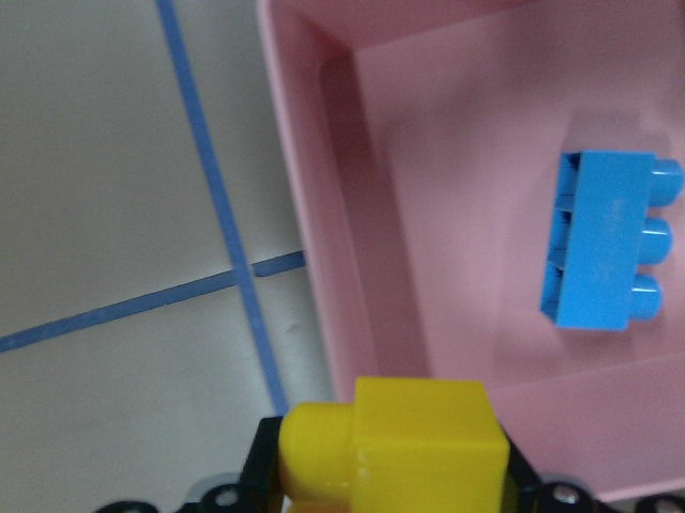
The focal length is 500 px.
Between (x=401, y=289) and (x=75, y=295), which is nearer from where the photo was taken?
(x=401, y=289)

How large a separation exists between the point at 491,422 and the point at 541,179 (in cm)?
20.4

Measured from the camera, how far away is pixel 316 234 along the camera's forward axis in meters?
0.222

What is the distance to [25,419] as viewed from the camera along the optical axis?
34.7 cm

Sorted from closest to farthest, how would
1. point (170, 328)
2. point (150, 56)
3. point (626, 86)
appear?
point (626, 86)
point (150, 56)
point (170, 328)

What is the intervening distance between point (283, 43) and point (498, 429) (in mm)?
182

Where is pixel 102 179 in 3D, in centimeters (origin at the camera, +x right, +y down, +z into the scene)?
(-15.5, -5.1, 31.7)

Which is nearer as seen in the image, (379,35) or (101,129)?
(379,35)

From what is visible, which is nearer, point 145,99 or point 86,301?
point 145,99

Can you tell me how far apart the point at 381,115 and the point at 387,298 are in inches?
4.40

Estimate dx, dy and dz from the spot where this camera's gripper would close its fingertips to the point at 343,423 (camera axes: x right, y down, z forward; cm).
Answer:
(-1.3, -1.2, -2.3)

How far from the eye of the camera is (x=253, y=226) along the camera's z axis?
0.314 meters

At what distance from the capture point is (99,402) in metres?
0.341

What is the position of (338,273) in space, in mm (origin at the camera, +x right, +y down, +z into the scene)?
(-3, 8, 258)

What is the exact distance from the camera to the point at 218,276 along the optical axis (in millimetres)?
321

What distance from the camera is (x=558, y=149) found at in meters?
0.291

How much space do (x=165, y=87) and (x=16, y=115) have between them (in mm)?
101

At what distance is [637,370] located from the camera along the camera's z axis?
0.295 metres

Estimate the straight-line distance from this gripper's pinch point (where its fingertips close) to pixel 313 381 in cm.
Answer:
17.0

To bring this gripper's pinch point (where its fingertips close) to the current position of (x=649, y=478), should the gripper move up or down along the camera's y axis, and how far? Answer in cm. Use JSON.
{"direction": "down", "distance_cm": 3.7}

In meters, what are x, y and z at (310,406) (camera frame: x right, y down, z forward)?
(-0.010, 0.043, 0.144)

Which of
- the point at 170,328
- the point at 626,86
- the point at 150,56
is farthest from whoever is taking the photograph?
the point at 170,328

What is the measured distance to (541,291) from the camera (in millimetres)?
303

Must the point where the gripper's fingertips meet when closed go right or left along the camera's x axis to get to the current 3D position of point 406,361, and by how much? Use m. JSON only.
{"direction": "right", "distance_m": 0.026}

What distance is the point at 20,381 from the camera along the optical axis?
343 millimetres

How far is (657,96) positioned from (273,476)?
291mm

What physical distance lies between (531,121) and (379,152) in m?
0.090
